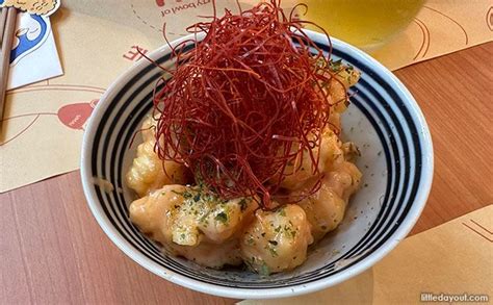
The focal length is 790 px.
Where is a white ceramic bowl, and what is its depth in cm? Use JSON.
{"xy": [334, 253], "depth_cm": 30.5}
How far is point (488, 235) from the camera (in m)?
0.33
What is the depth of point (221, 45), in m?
0.32
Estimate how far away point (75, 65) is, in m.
0.40
